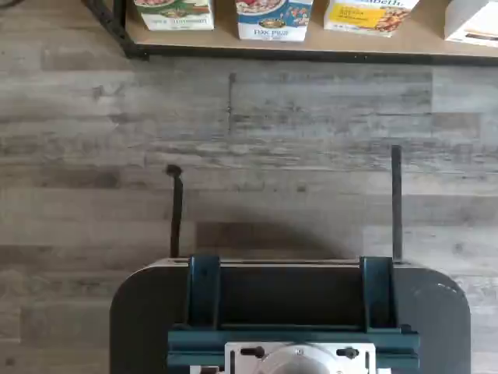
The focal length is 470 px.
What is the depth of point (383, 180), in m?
0.98
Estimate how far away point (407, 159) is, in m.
0.98
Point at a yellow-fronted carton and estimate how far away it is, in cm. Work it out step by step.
Position in the image: (370, 17)
Edge pixels: (324, 18), (405, 18)
Size in pixels = 405 − 324 = 81 px
Physical size ≈ 14.0 cm
Depth = focal length × physical size ÷ size in pixels = 470 × 14.0 ÷ 81 = 81.2 cm
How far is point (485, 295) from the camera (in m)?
0.97
